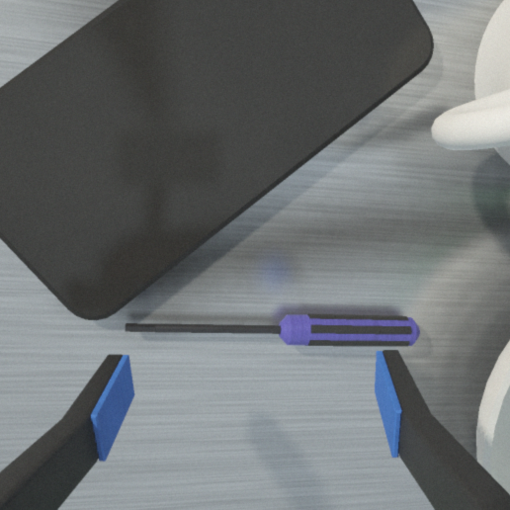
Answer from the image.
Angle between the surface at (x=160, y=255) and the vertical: 90 deg
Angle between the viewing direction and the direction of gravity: 14 deg
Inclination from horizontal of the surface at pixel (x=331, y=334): 7 deg
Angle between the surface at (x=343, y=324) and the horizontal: 51 deg
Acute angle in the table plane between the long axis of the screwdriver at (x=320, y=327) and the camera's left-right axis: 4 deg
